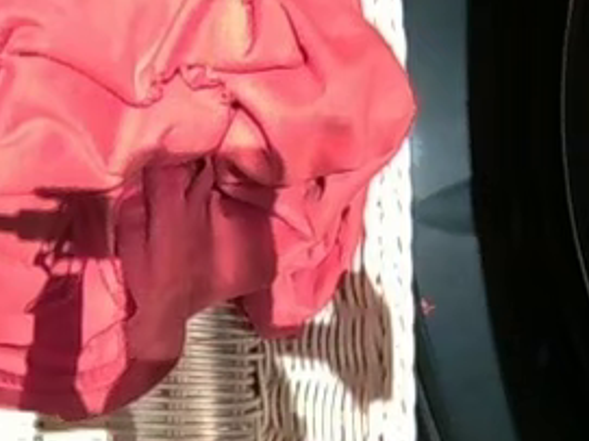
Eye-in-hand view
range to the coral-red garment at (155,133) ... 25.6 centimetres.
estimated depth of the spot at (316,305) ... 28.7 centimetres.
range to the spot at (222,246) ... 28.3 centimetres.
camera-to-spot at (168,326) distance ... 28.2 centimetres.
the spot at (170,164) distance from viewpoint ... 26.7 centimetres.
